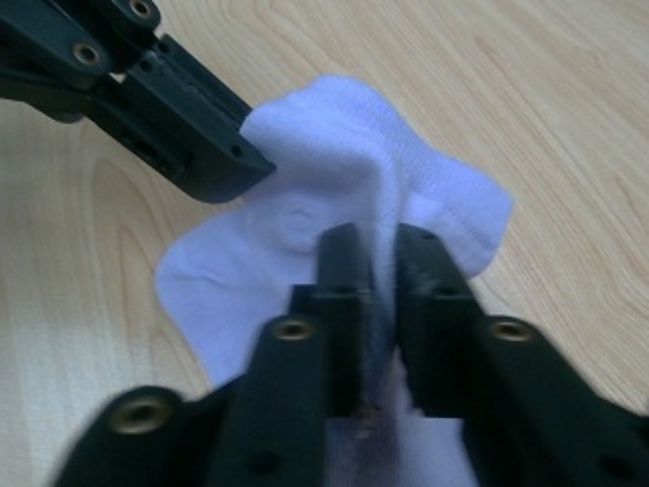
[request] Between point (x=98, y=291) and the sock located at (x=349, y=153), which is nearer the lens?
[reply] the sock located at (x=349, y=153)
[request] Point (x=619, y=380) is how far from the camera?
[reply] about 16.6cm
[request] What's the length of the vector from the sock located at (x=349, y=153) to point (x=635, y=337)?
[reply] about 15.7cm
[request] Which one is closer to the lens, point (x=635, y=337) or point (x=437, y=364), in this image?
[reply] point (x=437, y=364)
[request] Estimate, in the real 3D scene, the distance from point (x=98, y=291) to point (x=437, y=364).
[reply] about 14.3cm
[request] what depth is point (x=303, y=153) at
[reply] about 9.7cm
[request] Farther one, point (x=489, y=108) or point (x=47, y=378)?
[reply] point (x=489, y=108)
